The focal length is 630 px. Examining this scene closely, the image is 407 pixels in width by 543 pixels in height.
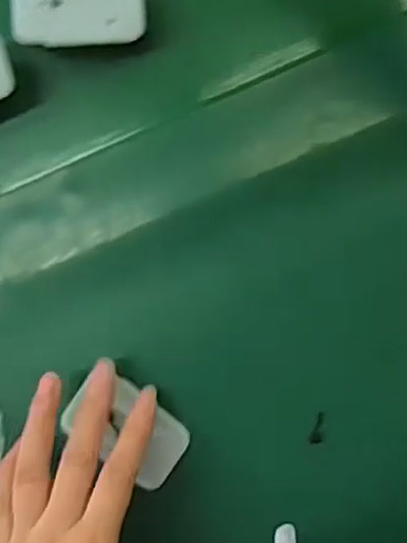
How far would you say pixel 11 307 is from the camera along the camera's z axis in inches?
15.25

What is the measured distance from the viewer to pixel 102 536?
12.50 inches

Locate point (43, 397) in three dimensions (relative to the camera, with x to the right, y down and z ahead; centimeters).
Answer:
(-8.4, 6.7, 35.2)

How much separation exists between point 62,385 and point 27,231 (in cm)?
9.2

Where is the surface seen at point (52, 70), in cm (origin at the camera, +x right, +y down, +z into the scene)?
(-9.2, -12.5, 39.7)

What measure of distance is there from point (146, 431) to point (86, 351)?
6.1 centimetres

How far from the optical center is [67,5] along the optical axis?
0.349 m

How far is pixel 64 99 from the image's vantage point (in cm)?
42.1

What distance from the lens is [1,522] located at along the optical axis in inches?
13.23

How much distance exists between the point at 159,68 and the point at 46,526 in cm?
28.7

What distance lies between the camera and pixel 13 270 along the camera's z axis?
0.387 m

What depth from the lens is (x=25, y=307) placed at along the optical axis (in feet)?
1.264

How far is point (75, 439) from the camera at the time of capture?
0.340 m

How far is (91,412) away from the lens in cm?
34.7

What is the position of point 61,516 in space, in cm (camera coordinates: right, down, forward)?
(-6.9, 11.9, 32.4)
